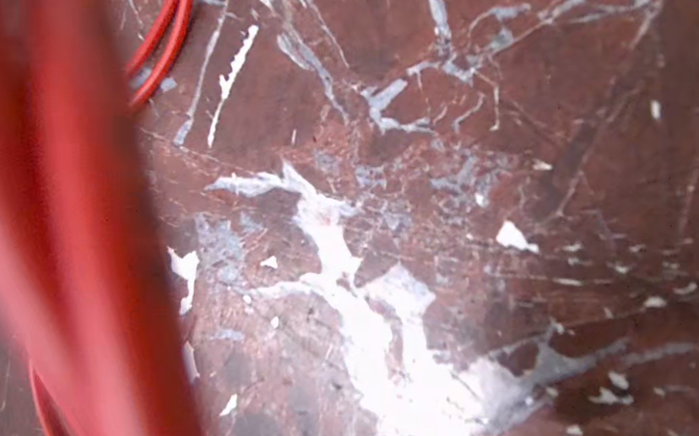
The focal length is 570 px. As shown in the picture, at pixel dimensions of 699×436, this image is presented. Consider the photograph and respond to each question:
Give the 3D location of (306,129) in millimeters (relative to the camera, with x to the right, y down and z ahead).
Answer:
(-10, -21, 138)

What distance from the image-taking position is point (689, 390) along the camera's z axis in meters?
0.106

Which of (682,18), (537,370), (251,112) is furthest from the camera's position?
(251,112)

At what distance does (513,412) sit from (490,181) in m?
0.045

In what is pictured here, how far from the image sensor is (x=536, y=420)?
0.120m

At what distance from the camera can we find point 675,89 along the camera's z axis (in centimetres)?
10.0

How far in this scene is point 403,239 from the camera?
0.130 m

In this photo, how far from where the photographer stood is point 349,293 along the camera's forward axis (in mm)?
138

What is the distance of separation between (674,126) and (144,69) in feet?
0.436

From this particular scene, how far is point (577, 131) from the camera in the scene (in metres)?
0.109

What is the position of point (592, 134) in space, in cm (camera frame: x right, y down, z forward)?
(4.8, -1.6, 10.8)

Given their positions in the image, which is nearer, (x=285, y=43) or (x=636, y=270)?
(x=636, y=270)

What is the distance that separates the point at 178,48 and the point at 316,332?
79 millimetres

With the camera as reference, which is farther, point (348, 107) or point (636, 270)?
point (348, 107)

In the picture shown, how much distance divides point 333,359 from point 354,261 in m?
0.023

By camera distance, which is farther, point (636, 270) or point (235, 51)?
point (235, 51)

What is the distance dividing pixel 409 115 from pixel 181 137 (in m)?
0.066

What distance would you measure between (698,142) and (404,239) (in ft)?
0.205

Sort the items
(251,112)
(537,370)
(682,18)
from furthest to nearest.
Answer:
(251,112), (537,370), (682,18)

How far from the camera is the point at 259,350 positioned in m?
0.152

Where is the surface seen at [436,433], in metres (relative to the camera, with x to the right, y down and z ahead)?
(0.020, 0.044, 0.131)

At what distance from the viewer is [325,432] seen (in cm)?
14.5

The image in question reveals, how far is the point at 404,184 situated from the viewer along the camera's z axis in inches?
5.04
